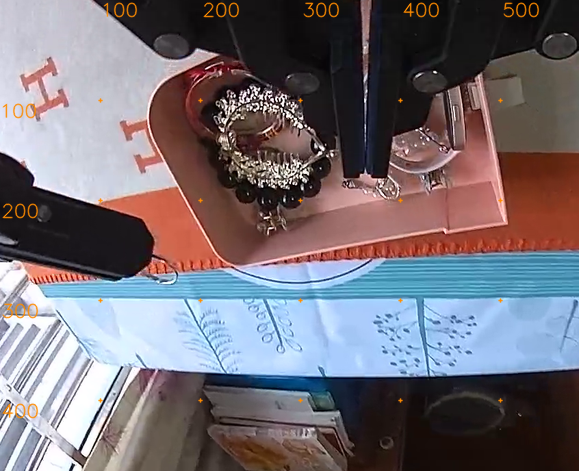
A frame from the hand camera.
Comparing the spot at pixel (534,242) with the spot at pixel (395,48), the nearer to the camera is the spot at pixel (395,48).
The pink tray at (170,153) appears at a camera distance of 9.5 inches.
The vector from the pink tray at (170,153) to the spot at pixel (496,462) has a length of 49.9 inches.
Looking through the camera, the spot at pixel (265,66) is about 3.2 inches away.
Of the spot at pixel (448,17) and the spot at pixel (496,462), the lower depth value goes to the spot at pixel (448,17).
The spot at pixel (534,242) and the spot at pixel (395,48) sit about 9.1 inches from each other.
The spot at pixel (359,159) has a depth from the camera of 4.4 inches.
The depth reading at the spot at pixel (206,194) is 10.4 inches.
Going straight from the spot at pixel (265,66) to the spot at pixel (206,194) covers 7.5 inches.
